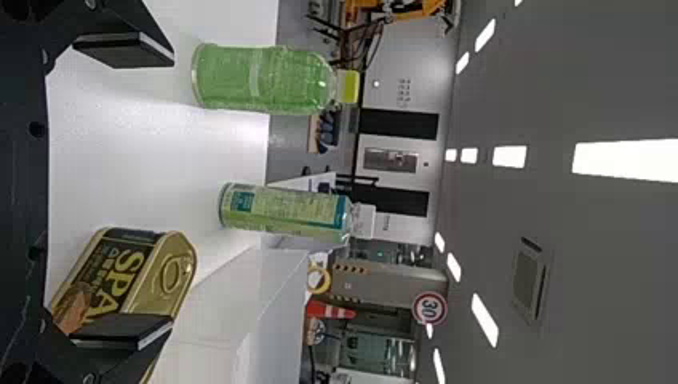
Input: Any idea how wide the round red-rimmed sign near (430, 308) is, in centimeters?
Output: 44 cm.
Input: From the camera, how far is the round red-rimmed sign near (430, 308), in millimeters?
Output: 4658 mm.
